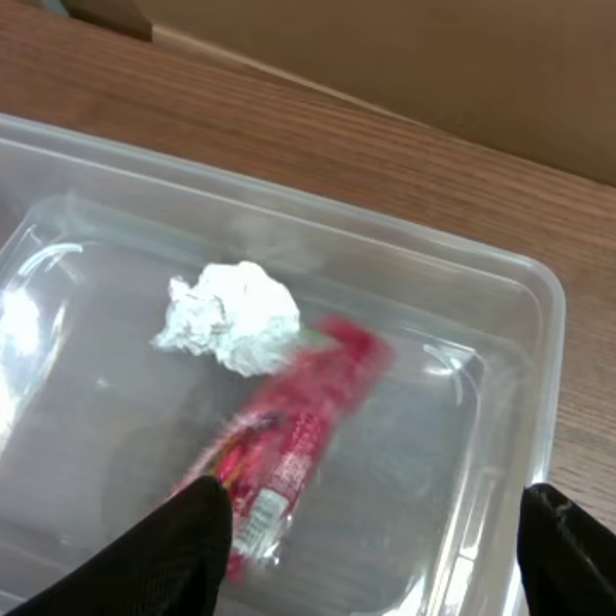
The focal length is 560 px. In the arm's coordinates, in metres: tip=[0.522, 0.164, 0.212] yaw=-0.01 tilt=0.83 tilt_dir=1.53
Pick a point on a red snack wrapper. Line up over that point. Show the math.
Red snack wrapper: pixel (262, 456)
Going straight down, the gripper lands at: (361, 519)
Error right in the image ≈ -0.051 m
Error up in the image ≈ 0.029 m
Image right, in the arm's axes = (cos(yaw), sin(yaw)) = (cos(-0.01), sin(-0.01)) = (1.000, -0.010)
Image up, in the arm's axes = (-sin(yaw), cos(yaw)) = (0.010, 1.000)
Move = error right * image right + error up * image up = -0.051 * (1.000, -0.010) + 0.029 * (0.010, 1.000) = (-0.051, 0.030) m
New position = tip + move = (0.522, 0.164) + (-0.051, 0.030) = (0.471, 0.194) m
Distance to move = sqrt((-0.051)^2 + 0.030^2) = 0.059 m
Already lined up (within 0.02 m)? 0.059 >= 0.02, so no
